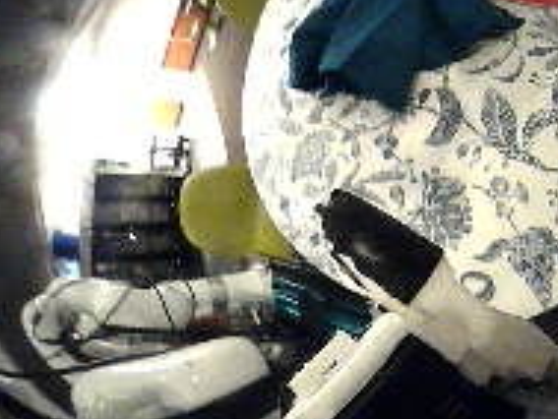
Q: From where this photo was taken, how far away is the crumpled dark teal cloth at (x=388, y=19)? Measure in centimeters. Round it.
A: 19 centimeters
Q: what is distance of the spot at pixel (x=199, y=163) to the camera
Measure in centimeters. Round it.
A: 376 centimeters
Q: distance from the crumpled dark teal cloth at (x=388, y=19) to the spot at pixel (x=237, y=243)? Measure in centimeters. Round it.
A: 109 centimeters
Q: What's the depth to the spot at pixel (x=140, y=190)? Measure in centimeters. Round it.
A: 353 centimeters
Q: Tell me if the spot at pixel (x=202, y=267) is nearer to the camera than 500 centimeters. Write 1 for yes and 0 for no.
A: 1
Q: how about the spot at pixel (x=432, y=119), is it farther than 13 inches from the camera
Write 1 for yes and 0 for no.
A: 0
